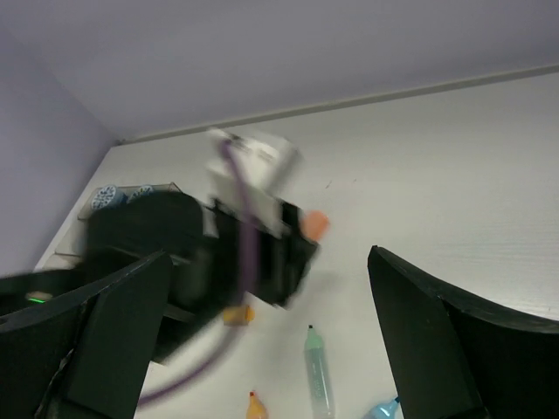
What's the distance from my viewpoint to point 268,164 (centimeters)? about 23.9 centimeters
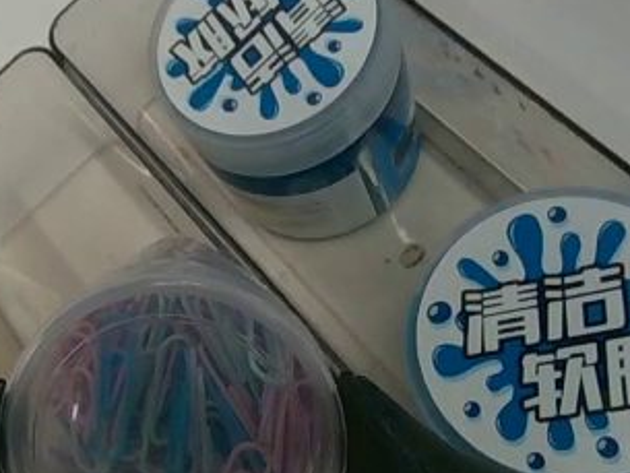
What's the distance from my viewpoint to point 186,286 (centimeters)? about 14.4 centimeters
